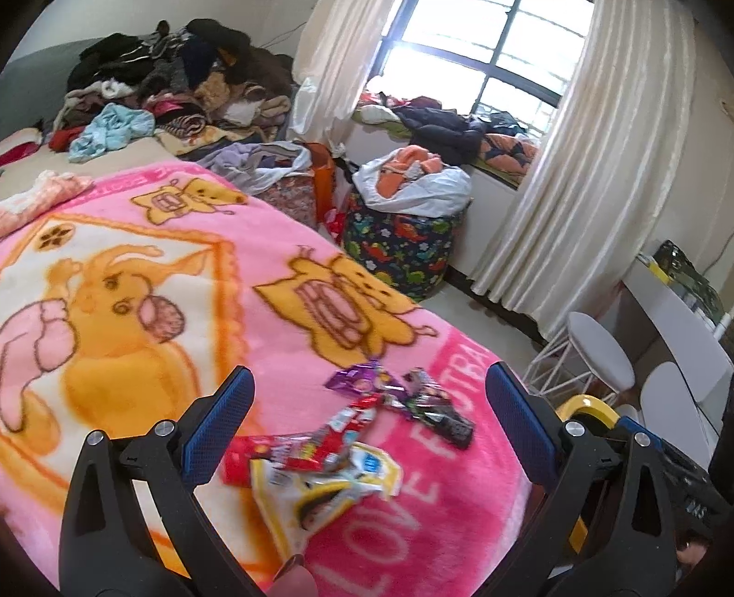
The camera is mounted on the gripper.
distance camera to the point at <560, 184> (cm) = 93.6
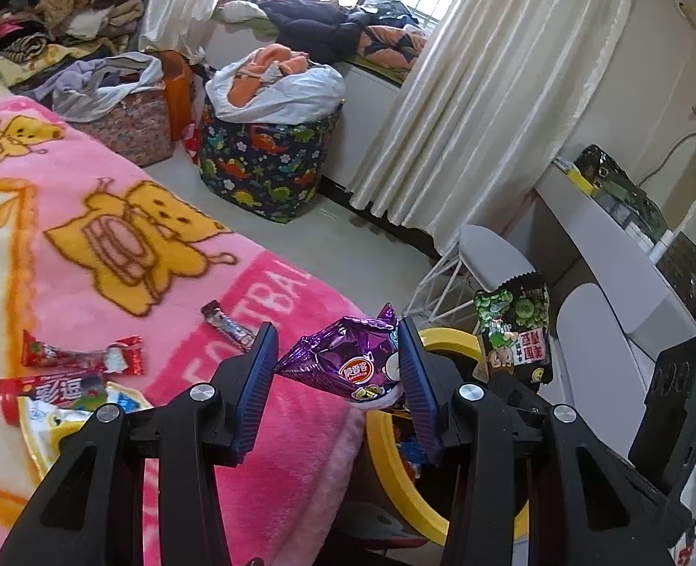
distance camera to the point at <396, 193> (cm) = 133.9
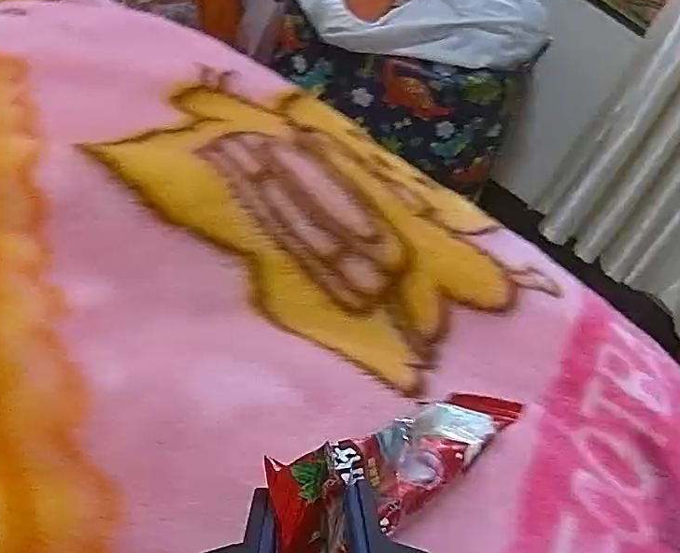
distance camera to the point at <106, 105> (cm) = 24.0
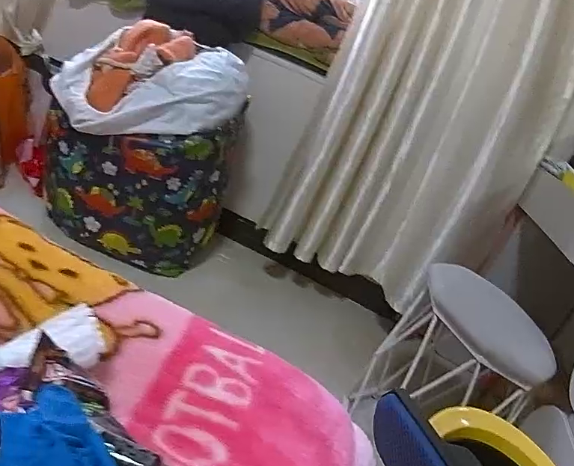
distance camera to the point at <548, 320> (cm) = 141.8
